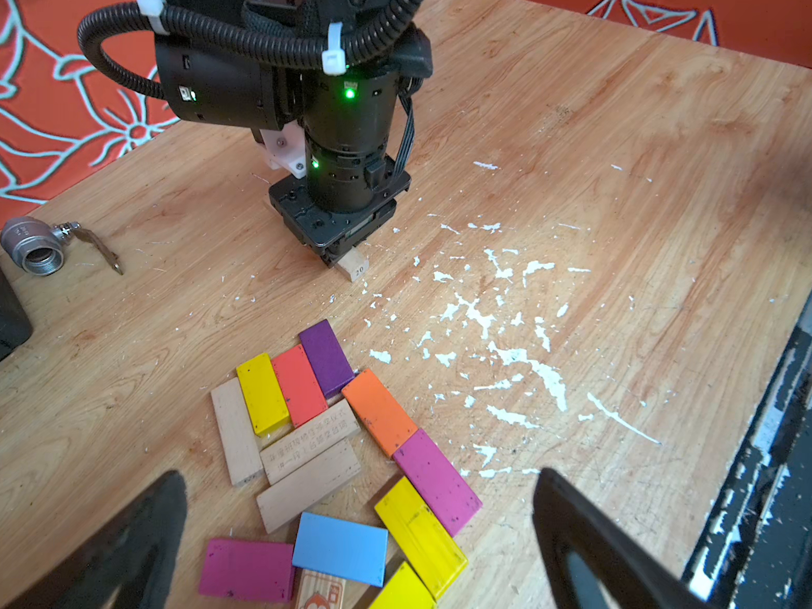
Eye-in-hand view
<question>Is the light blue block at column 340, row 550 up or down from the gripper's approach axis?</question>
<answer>down</answer>
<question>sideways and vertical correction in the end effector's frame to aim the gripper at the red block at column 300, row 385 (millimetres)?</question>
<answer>48 millimetres left and 110 millimetres down</answer>
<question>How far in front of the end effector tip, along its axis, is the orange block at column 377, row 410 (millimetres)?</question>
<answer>140 millimetres</answer>
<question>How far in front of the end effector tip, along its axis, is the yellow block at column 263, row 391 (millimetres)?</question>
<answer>163 millimetres</answer>
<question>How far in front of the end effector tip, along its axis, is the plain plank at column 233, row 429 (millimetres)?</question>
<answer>138 millimetres</answer>
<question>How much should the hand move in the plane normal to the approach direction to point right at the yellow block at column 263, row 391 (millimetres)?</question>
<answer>79 millimetres left and 116 millimetres down</answer>
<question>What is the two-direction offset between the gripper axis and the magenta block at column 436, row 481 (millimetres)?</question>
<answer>54 millimetres right and 132 millimetres down</answer>
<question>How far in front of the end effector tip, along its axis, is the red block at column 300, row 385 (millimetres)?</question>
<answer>163 millimetres</answer>
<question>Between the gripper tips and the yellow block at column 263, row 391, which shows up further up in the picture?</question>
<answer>the yellow block at column 263, row 391</answer>
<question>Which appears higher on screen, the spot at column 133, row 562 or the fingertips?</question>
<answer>the fingertips</answer>
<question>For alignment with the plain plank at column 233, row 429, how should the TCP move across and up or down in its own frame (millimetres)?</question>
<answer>99 millimetres left and 131 millimetres down</answer>
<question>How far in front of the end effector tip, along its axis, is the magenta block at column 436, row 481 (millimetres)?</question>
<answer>97 millimetres</answer>
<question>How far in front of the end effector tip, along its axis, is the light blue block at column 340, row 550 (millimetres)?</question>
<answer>70 millimetres</answer>
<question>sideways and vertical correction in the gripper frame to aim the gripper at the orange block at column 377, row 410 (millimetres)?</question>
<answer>15 millimetres right and 114 millimetres down</answer>
